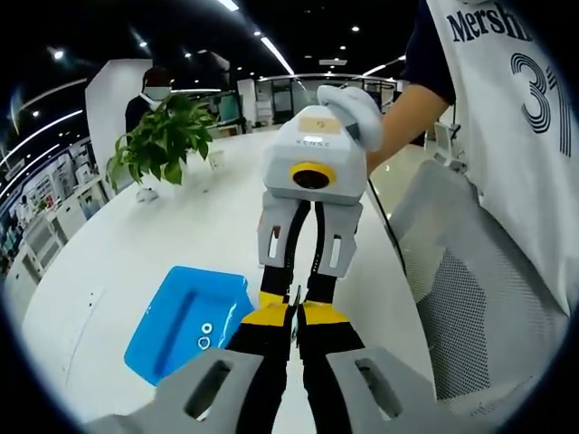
Subtracting the depth of the surface at (289, 312) from that of the surface at (138, 135) gives 28.7 centimetres.
The camera is separated from the surface at (448, 191) by 23.6 centimetres.
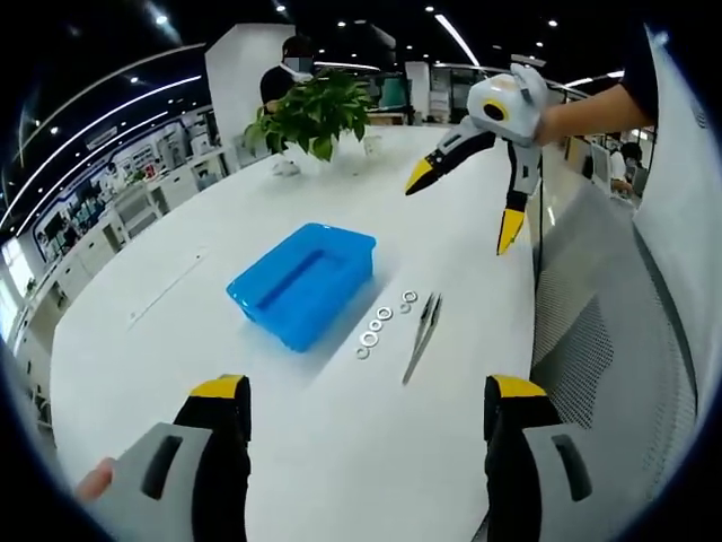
Subtracting the depth of the surface at (443, 453) from that of the surface at (336, 77) gives 36.2 centimetres.
The camera is separated from the surface at (241, 293) by 27.7 centimetres.
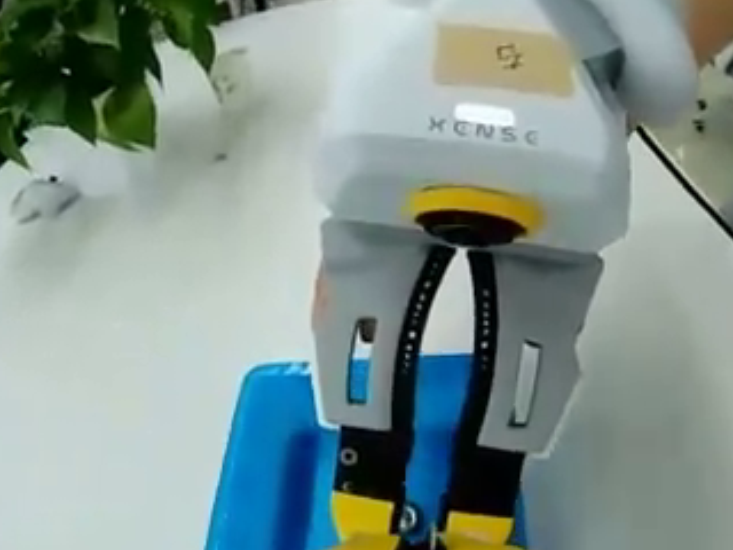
The camera is separated from the surface at (83, 354) by 33.7 centimetres.
